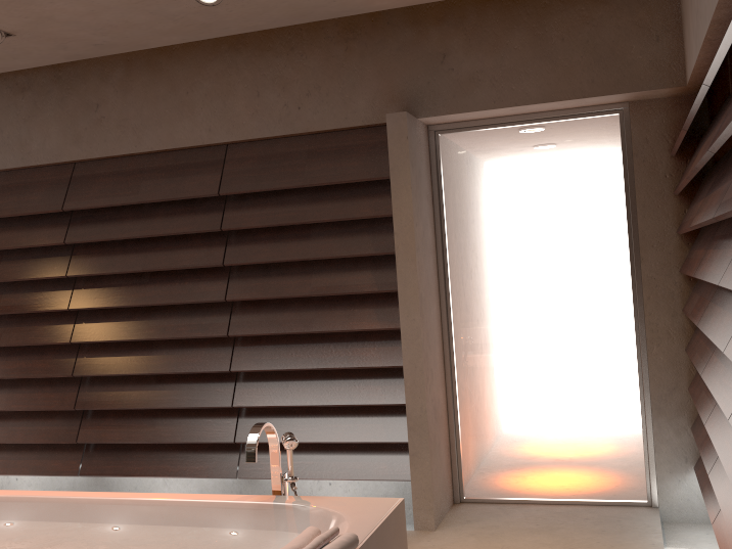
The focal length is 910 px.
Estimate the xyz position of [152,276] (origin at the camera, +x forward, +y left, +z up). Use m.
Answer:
(5.01, 1.19, -0.01)

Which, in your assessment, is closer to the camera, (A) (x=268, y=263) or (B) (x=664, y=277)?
(B) (x=664, y=277)

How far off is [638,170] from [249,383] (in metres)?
2.27

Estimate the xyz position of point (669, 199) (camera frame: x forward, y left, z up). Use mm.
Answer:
(4518, -1472, 365)

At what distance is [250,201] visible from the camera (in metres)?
4.83

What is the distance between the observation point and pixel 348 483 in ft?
15.8

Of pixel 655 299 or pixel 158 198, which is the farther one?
pixel 158 198

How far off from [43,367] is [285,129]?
198cm

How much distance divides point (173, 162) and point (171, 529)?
247 centimetres

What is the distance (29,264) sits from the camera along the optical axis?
5185mm

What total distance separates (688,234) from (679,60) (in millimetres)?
836

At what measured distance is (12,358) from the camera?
5246 mm

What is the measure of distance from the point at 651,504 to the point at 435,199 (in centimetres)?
186

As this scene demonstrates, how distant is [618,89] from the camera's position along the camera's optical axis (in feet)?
14.2

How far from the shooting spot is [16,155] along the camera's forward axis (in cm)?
523

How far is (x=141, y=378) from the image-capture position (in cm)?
505

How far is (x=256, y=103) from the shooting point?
4.82m

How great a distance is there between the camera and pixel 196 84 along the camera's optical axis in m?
4.91

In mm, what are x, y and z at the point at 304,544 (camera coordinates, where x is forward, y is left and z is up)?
(2380, 163, -705)

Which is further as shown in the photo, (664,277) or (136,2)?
(664,277)

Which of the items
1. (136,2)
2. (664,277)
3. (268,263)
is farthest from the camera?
(268,263)

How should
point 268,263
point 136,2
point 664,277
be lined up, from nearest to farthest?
1. point 136,2
2. point 664,277
3. point 268,263

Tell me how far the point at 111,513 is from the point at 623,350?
2.65 metres
